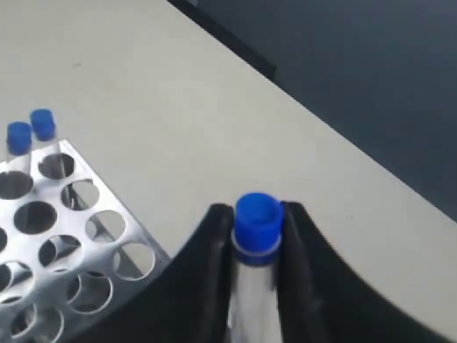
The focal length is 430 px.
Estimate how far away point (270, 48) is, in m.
1.027
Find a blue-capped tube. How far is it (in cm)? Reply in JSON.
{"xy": [258, 217], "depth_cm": 10.4}
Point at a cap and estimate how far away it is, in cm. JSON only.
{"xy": [44, 127], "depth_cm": 24.7}
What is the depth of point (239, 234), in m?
0.103
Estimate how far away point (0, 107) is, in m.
0.421
